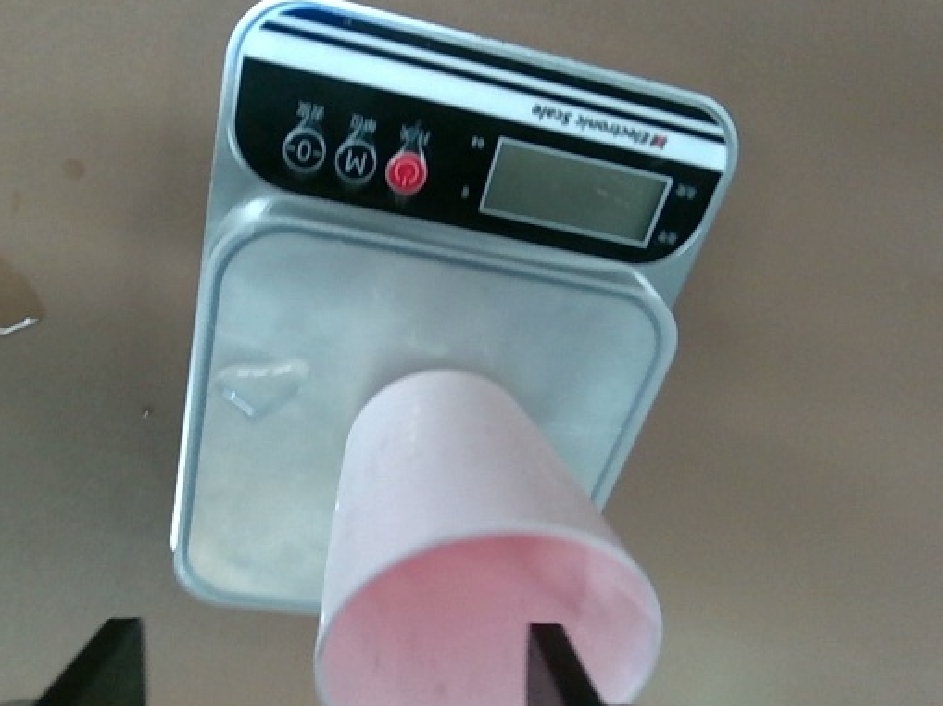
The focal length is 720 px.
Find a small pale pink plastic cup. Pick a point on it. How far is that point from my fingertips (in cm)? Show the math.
Where the fingertips would meet: at (336, 644), depth ≈ 16.4 cm
Small pale pink plastic cup: at (469, 536), depth ≈ 15.9 cm
Forward = object depth − fingertip depth = 15.9 − 16.4 = -0.5 cm
Right of the fingertips ≈ 3.0 cm
Down from the fingertips ≈ -2.6 cm
Total distance = √(forward² + right² + down²) = √((-0.5)² + 3.0² + (-2.6)²) = 4.0 cm
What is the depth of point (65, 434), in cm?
26.6
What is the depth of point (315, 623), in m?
0.326
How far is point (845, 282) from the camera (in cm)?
26.0
